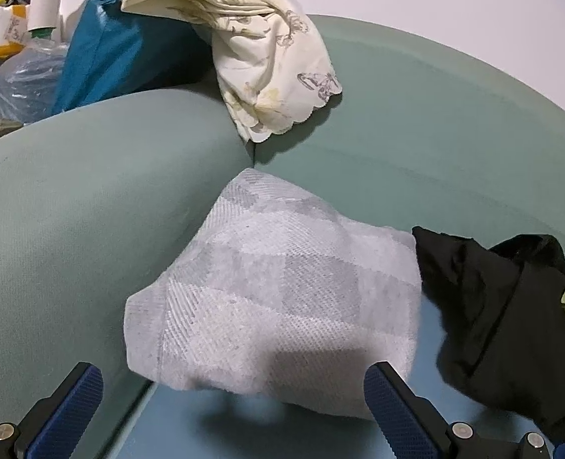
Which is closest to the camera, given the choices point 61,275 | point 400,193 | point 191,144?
point 61,275

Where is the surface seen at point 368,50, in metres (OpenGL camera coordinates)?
(0.137, 0.270, -0.397)

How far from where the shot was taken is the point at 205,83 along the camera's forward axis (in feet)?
1.509

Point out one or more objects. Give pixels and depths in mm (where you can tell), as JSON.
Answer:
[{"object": "folded grey-white checked towel", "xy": [272, 292], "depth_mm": 222}, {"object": "cream patterned cloth", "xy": [262, 48], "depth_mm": 384}, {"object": "crumpled black garment", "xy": [502, 312]}, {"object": "water bottle", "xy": [27, 83]}, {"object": "blue bag", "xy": [117, 53], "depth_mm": 325}]

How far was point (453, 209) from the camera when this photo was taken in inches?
18.00

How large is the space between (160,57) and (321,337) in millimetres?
410

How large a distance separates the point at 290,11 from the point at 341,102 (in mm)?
165

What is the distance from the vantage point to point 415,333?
250mm

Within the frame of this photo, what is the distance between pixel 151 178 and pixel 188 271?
102mm

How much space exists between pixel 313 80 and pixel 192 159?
0.217 metres

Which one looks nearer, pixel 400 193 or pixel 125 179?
pixel 125 179

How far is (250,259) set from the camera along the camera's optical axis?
0.237 m

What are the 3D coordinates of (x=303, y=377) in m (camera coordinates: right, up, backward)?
(0.018, -0.106, -0.205)

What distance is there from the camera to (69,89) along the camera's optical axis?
1.159 feet

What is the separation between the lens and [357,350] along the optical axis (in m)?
0.222

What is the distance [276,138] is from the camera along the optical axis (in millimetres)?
475

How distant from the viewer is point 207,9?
1.074ft

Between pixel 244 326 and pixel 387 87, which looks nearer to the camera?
pixel 244 326
